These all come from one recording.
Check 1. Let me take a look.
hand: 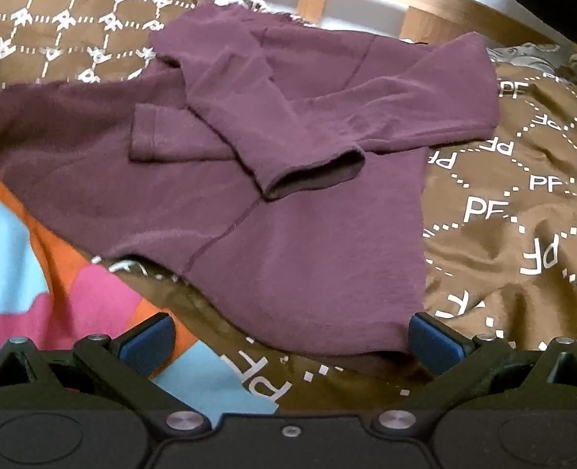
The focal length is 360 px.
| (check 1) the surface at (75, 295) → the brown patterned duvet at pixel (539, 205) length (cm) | 30.2 |
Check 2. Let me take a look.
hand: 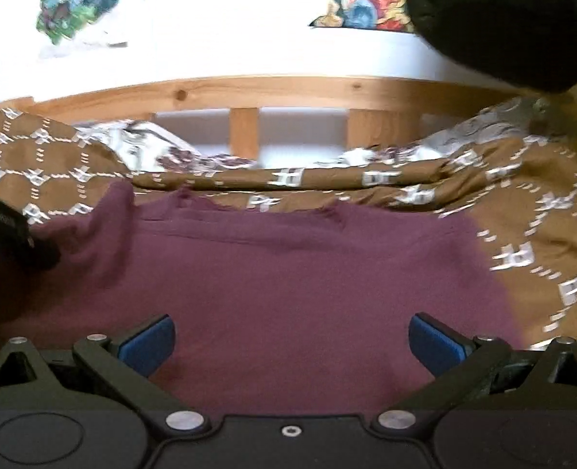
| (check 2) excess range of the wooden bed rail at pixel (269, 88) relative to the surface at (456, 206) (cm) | 20.7 |
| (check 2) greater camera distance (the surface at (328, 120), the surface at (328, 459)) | surface at (328, 120) |
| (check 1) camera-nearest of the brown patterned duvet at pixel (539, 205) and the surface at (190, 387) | surface at (190, 387) |
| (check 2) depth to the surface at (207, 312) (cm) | 26.7 |
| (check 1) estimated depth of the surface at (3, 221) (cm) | 14.5 |
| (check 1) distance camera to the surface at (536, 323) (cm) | 14.9 |
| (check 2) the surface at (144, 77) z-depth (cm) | 60.4 |
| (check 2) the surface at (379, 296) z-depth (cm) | 26.2 |
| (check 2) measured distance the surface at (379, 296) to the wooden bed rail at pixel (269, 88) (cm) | 39.7 |
